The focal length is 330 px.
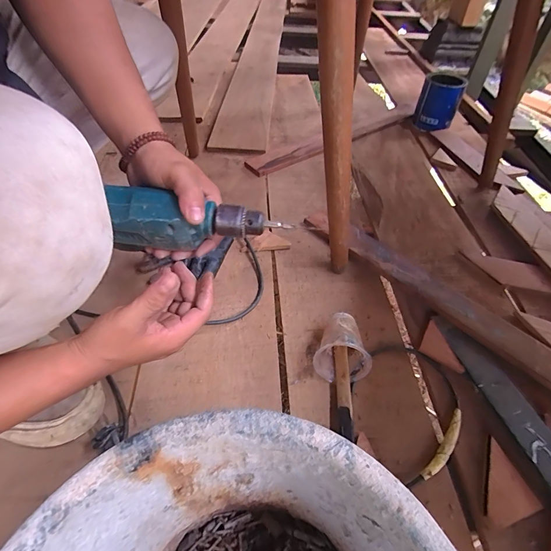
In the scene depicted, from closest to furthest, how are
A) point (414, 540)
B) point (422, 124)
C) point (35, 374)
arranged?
1. point (414, 540)
2. point (35, 374)
3. point (422, 124)

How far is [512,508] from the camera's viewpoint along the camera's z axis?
35.8cm

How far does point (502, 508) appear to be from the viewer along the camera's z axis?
36.2 centimetres

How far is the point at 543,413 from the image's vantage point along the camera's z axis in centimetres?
41.3

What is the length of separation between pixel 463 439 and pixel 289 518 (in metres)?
0.240

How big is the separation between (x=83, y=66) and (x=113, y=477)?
1.162 ft

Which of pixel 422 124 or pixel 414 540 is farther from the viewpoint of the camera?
pixel 422 124

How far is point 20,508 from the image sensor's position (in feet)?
1.168

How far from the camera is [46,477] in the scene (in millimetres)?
375

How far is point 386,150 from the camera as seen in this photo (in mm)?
886

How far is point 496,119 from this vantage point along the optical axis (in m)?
0.729

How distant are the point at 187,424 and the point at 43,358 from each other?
0.156 metres

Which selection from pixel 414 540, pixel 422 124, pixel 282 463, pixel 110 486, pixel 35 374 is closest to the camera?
pixel 414 540

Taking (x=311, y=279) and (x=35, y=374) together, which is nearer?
(x=35, y=374)

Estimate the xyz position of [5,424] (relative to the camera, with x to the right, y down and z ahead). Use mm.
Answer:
(-209, 116, 257)

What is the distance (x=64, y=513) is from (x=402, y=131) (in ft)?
3.537

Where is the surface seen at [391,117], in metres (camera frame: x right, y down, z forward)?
(0.356, -0.485, 1.020)

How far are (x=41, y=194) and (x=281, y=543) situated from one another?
1.106 feet

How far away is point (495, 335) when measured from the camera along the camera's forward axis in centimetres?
47.8

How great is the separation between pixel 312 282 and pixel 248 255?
0.128 m

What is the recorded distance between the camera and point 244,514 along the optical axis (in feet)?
1.083

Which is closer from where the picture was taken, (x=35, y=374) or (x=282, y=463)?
(x=282, y=463)

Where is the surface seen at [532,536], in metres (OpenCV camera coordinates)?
(0.266, 0.271, 0.344)
